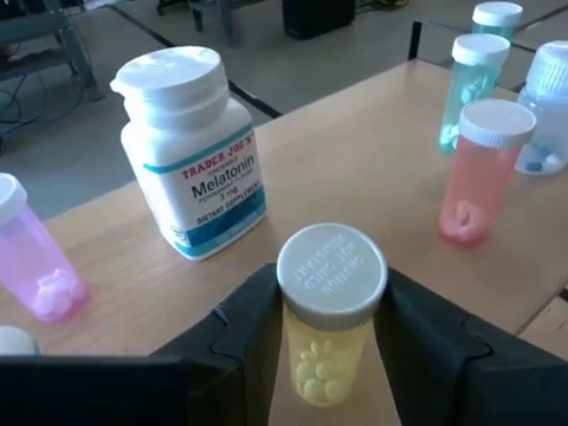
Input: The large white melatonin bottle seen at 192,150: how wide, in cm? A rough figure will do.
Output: It's about 5 cm across.
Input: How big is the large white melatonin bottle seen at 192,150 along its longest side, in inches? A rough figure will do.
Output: I'd say 3 in.
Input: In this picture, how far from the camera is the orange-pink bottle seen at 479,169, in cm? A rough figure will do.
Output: 15 cm from the camera.
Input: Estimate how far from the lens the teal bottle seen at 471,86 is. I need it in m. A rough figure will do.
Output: 0.20 m, roughly.
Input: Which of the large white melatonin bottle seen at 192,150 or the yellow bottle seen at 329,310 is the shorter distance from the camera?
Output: The yellow bottle is nearer.
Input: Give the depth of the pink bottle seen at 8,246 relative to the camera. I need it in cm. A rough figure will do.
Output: Maybe 14 cm.
